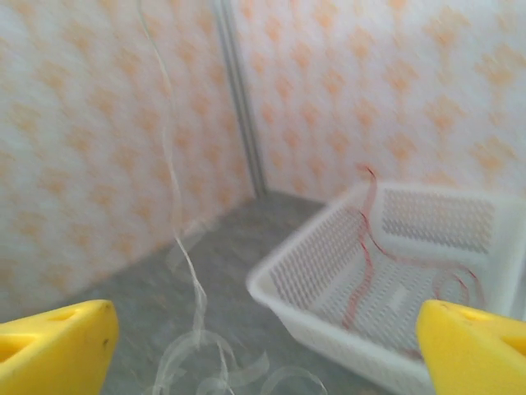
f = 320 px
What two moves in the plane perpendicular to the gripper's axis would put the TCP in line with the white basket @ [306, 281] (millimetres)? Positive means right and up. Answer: +58, -248
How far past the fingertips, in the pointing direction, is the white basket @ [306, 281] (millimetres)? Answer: 299
